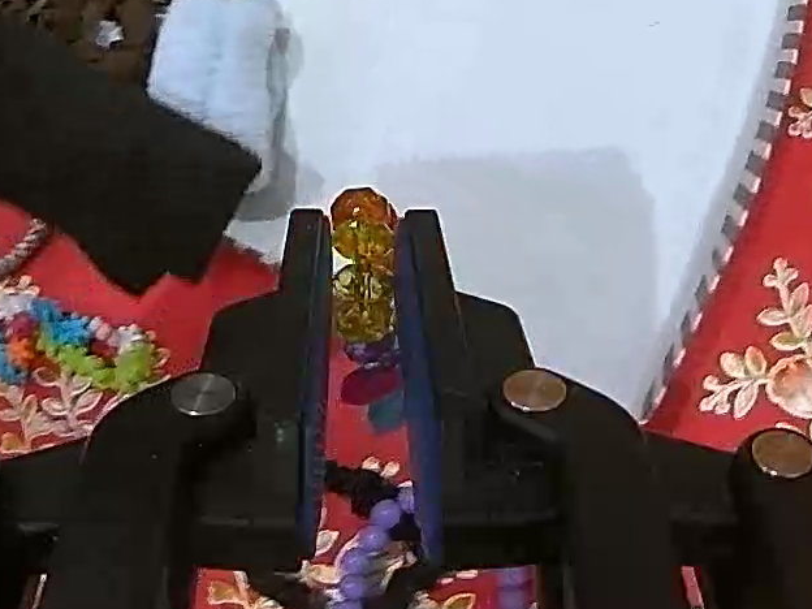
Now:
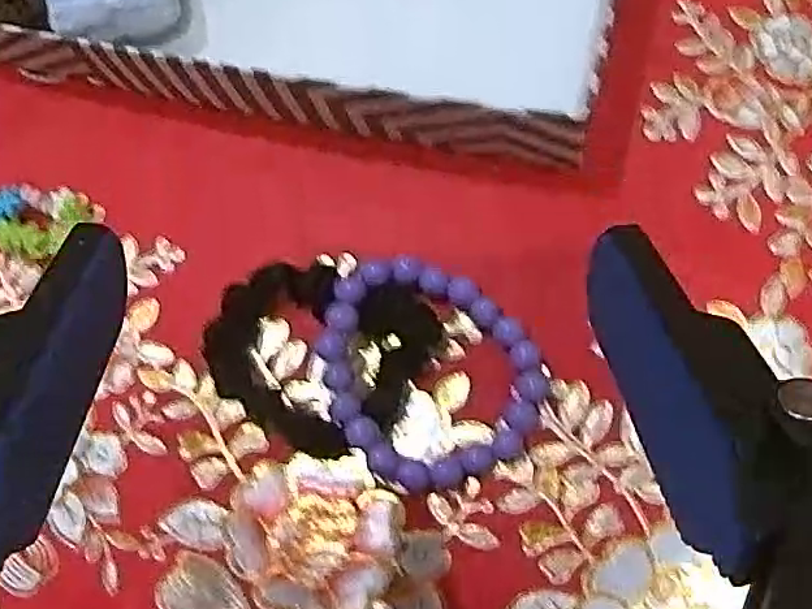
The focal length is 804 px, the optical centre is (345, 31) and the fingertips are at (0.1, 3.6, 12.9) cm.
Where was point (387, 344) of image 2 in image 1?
[406, 559]
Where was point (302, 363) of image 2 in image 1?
[330, 549]
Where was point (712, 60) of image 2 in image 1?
[787, 337]
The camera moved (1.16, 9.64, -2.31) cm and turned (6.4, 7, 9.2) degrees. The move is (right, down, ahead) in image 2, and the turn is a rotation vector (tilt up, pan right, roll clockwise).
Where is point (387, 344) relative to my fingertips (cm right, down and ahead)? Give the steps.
Same point in image 1: (406, 559)
Lens distortion: too large to triangulate
Depth by eye ~ 22.0 cm
Right of the camera ~ 1.2 cm
Down from the camera ~ 9.0 cm
Offset = (right, down, depth) - fingertips = (1.2, 9.0, 22.0) - (0.1, 3.6, 12.9) = (1.1, 5.4, 9.1) cm
Would closing now pinch that exact spot? no
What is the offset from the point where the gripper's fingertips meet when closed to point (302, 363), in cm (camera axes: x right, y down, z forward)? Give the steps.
Same point in image 1: (330, 549)
Lens distortion: too large to triangulate
Depth by eye ~ 22.7 cm
Right of the camera ~ -1.3 cm
Down from the camera ~ 10.0 cm
Offset = (right, down, depth) - fingertips = (-1.3, 10.0, 22.7) - (0.1, 3.6, 12.9) = (-1.4, 6.4, 9.8) cm
Would closing now pinch that exact spot? no
